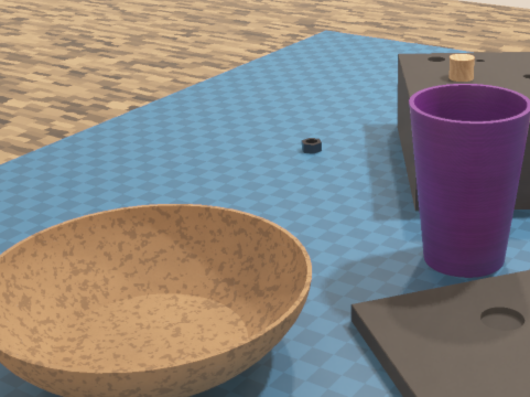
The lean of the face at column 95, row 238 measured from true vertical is 29°.
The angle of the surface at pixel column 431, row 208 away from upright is 6°.
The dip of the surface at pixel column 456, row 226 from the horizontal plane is 84°.
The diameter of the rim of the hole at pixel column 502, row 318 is 1.0 in.
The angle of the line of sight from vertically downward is 65°.
